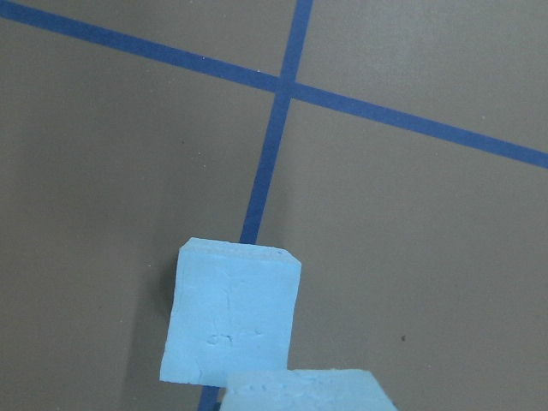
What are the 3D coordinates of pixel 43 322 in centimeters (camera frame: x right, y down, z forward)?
(-13.6, 6.8, 23.3)

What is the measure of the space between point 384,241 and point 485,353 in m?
0.104

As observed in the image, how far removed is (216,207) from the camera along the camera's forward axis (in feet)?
0.795

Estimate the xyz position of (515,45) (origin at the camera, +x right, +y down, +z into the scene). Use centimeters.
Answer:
(16.0, -10.7, 26.2)

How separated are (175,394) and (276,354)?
94 mm

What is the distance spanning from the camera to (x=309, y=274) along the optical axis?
0.250 m

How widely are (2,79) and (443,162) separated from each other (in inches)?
10.66

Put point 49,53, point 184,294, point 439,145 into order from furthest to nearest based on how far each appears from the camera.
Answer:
point 439,145 → point 49,53 → point 184,294

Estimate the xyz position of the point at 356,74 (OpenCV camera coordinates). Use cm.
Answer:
(5.2, -8.3, 25.0)

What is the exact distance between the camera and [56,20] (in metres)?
0.229

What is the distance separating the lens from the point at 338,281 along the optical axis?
252 mm

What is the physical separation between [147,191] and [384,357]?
183 millimetres

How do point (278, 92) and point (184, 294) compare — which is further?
point (278, 92)

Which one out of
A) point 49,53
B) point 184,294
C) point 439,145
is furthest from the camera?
point 439,145

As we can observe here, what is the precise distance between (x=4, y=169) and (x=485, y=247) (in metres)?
0.302

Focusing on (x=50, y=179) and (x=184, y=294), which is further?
(x=50, y=179)

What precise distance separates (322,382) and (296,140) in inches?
5.84

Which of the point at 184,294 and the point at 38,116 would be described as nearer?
the point at 184,294

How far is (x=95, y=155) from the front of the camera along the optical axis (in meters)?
0.234

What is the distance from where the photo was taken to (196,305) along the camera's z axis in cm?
18.3

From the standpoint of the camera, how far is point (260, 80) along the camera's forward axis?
0.243 metres

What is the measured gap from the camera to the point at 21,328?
0.231 metres

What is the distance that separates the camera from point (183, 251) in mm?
183
